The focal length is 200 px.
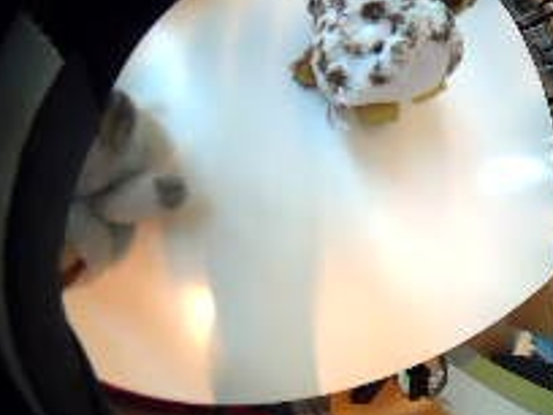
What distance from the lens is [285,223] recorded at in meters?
0.143

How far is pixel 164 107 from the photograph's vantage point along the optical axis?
0.478 ft

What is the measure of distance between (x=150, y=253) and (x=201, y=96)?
0.120 meters

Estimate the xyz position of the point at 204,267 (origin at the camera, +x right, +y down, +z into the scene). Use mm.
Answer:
(-52, 40, 141)

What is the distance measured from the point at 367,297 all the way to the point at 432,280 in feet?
0.209

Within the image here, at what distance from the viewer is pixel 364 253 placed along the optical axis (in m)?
0.140

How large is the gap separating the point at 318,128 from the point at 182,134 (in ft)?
0.326

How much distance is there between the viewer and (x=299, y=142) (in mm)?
146

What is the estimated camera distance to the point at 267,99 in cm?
14.7

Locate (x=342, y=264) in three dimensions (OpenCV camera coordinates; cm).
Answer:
(4.7, 4.2, 14.0)

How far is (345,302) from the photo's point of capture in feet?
0.450

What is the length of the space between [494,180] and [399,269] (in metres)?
0.161

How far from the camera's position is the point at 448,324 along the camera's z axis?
127mm

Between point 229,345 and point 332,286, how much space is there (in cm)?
9.2

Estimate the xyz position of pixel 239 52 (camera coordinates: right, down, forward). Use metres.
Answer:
(-0.037, -0.127, 0.149)

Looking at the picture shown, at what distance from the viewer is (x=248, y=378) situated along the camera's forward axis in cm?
13.3

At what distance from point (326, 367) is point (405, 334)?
7.4 cm

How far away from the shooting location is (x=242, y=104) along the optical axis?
14.7cm
